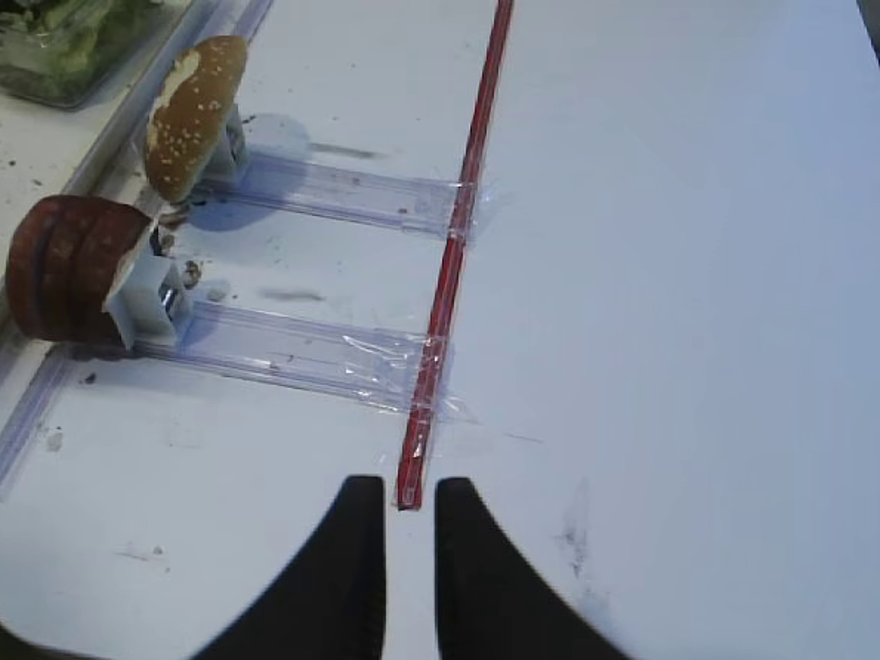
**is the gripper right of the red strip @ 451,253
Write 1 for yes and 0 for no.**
0

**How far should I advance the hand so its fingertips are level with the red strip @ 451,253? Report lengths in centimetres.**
The red strip @ 451,253: 27.1 centimetres.

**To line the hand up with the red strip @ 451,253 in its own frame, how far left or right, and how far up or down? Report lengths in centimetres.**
The gripper should go 2.3 centimetres right and 2.7 centimetres down.

